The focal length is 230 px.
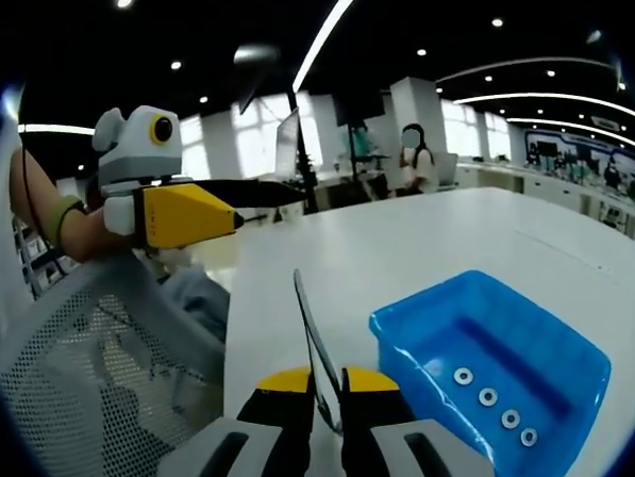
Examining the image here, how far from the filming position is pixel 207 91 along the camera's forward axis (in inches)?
111.89

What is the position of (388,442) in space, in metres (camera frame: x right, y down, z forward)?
(0.018, 0.053, 0.038)

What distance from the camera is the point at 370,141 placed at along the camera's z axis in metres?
1.73

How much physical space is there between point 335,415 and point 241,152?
13.814 feet

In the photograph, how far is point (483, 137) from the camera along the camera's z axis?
4157 millimetres

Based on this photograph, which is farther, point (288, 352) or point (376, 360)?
point (288, 352)

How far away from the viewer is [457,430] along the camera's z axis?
0.06 meters

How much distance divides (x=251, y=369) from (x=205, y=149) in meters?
4.31

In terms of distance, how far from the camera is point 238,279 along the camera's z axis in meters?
0.35

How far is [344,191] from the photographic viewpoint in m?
2.76

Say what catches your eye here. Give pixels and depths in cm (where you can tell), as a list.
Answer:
- container (514,336)
- washers (493,397): 9.1 cm

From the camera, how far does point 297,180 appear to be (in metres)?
0.71

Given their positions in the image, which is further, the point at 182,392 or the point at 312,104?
the point at 312,104

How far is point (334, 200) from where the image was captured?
2814mm

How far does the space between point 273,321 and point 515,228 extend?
534 millimetres

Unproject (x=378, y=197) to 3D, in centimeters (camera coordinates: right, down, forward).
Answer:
(69.1, -47.8, 249.0)

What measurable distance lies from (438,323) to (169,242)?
0.684 ft

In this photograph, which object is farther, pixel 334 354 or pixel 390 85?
pixel 390 85
